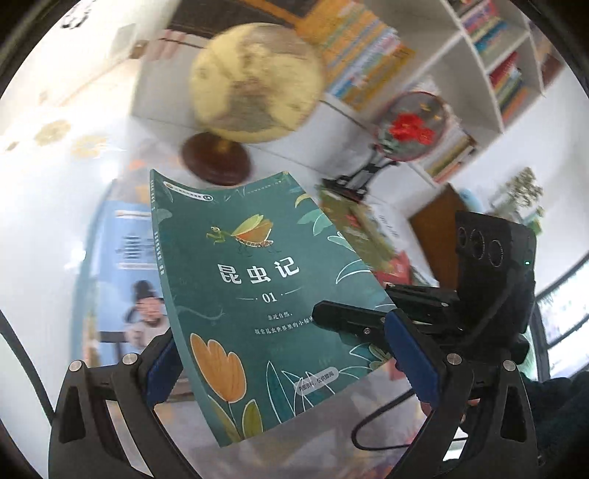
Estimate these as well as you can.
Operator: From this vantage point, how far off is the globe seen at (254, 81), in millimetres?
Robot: Around 191 millimetres.
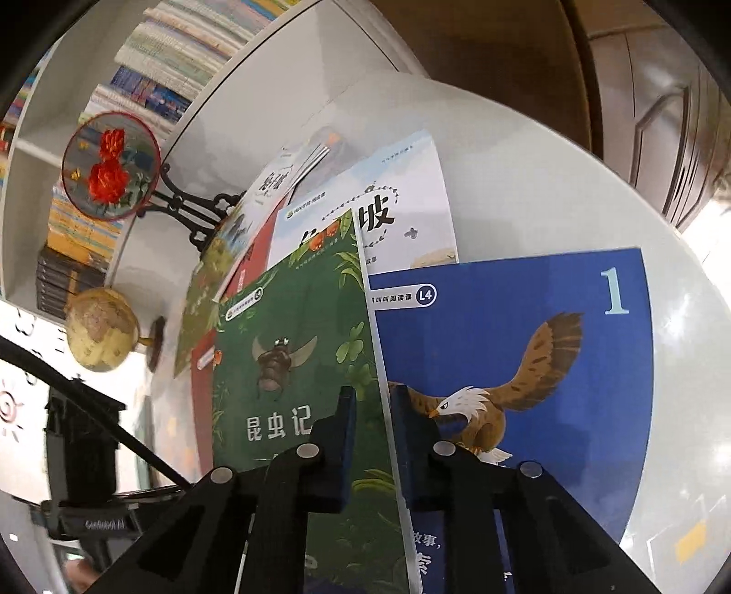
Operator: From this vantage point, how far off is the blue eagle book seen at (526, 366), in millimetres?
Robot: Around 99 millimetres.
